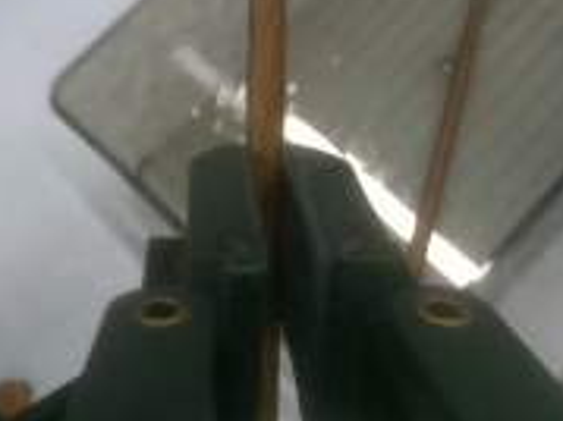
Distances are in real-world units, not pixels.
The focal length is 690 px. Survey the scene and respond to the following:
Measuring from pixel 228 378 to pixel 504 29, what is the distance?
0.857 ft

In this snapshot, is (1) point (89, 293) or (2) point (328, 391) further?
(1) point (89, 293)

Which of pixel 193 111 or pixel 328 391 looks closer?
pixel 328 391

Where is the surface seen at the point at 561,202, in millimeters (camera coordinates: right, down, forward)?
(79, -3, 206)

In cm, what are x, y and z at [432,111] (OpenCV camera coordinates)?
(6.1, -4.1, 28.8)

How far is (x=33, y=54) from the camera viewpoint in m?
0.345

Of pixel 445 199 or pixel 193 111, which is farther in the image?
pixel 193 111

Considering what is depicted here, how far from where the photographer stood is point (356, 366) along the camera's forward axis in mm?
75

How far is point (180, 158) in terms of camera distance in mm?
305

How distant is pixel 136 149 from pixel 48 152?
0.053m

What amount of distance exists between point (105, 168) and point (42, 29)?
0.324 feet

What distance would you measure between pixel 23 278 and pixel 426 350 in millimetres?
269

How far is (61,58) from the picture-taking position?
0.341 meters

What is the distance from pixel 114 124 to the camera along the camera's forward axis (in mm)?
277

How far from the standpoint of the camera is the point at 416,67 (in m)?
0.297

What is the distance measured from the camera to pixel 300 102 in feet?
0.992

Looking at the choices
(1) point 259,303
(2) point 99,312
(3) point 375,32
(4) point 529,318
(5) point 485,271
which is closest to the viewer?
(1) point 259,303

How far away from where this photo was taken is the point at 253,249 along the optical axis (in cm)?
7.3

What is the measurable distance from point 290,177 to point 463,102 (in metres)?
0.217

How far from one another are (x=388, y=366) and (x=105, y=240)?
0.808 feet

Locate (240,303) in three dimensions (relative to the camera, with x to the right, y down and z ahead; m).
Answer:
(-0.004, 0.009, 0.072)

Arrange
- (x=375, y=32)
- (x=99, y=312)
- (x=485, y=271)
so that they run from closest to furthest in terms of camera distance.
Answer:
(x=485, y=271), (x=99, y=312), (x=375, y=32)

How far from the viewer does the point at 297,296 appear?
0.267ft
